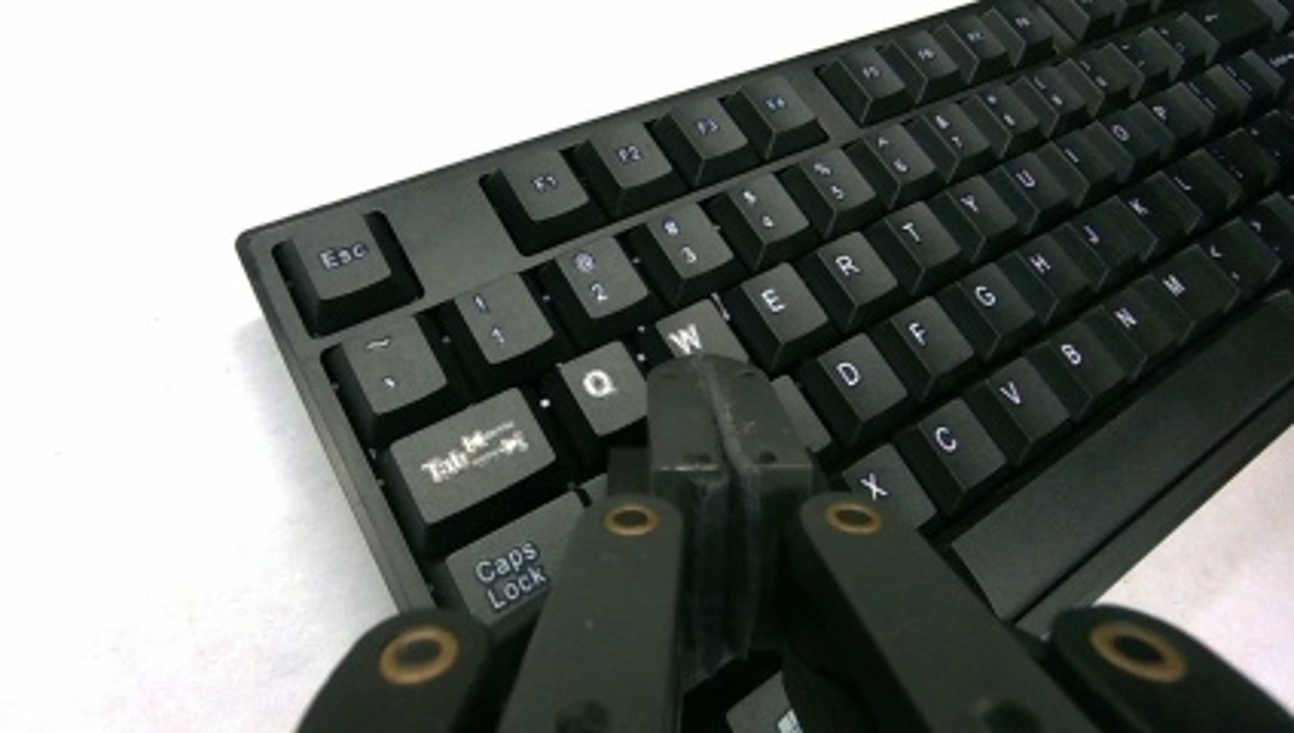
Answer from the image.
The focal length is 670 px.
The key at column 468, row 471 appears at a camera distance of 10.0 cm.
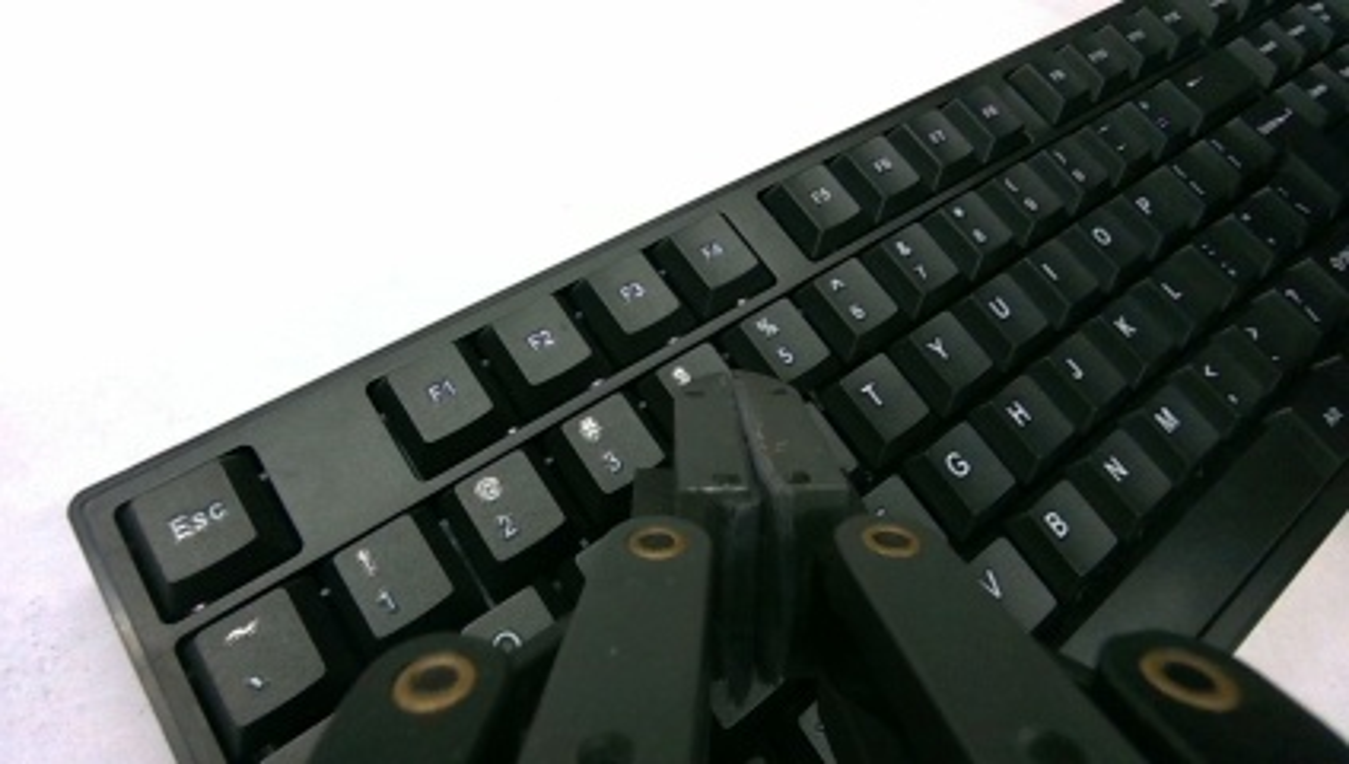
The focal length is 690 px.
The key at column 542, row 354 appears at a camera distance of 11.7 cm.
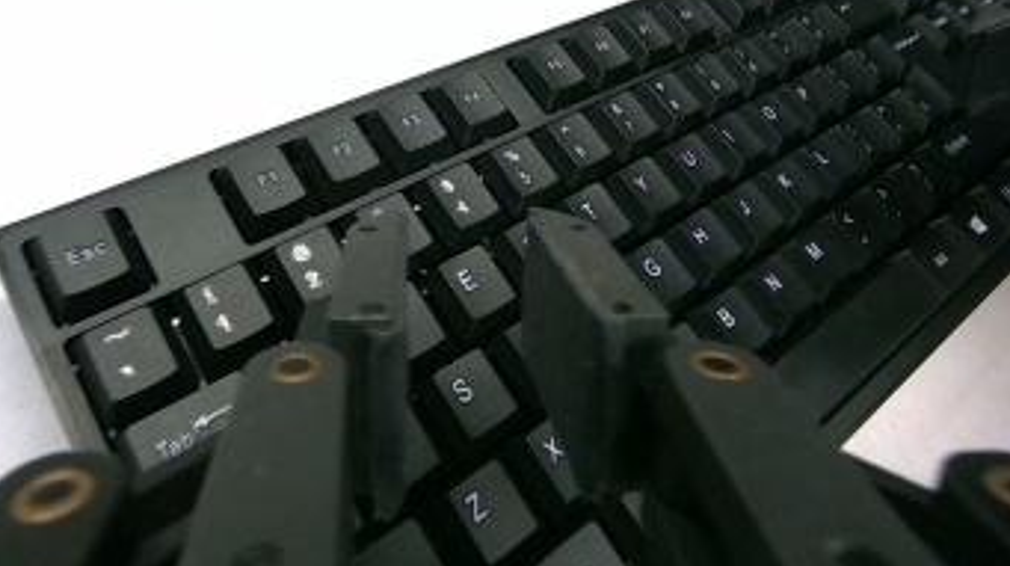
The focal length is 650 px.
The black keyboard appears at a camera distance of 18.1 cm.
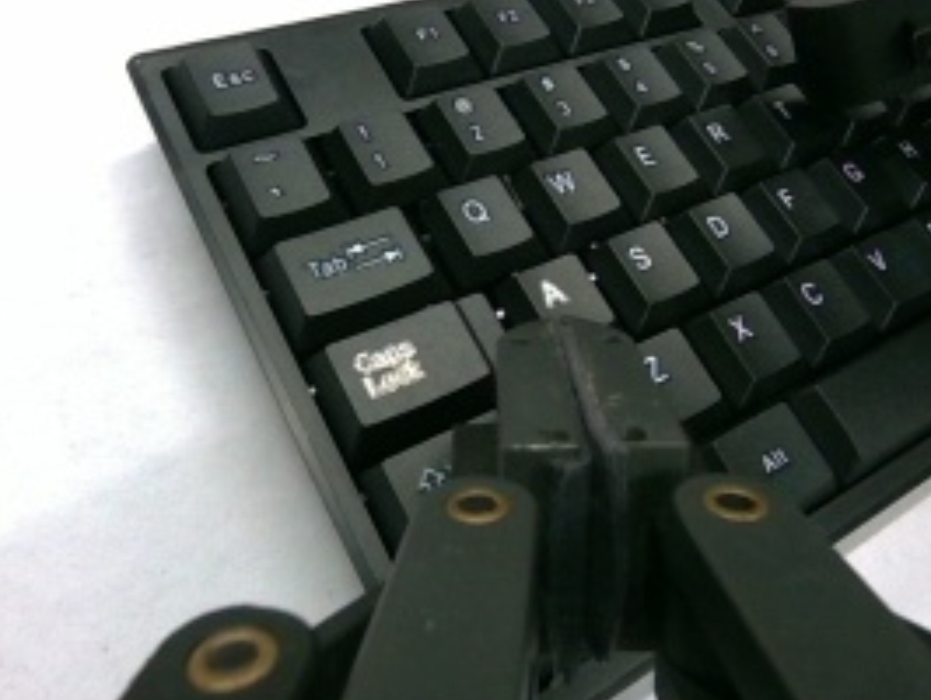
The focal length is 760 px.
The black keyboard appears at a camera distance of 13.6 cm.
